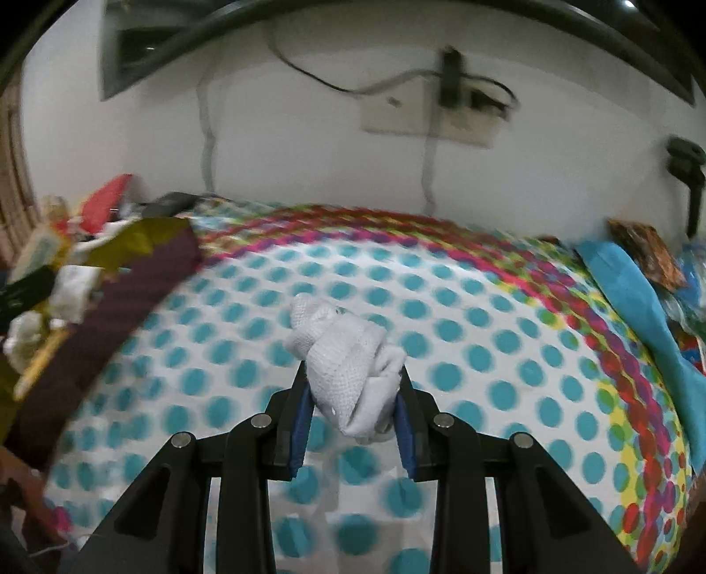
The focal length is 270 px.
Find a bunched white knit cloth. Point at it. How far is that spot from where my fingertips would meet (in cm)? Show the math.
Where the fingertips would meet: at (354, 375), depth: about 12.9 cm
Bunched white knit cloth: at (347, 358), depth: about 9.9 cm
Ahead = object depth - fingertip depth = 9.9 - 12.9 = -3.0 cm
Right of the fingertips: about -0.3 cm
Down from the fingertips: about -1.5 cm
Total distance = sqrt(ahead^2 + right^2 + down^2) = sqrt((-3.0)^2 + (-0.3)^2 + (-1.5)^2) = 3.4 cm
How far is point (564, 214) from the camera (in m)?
0.29
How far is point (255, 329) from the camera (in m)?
0.22
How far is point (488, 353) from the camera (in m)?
0.19
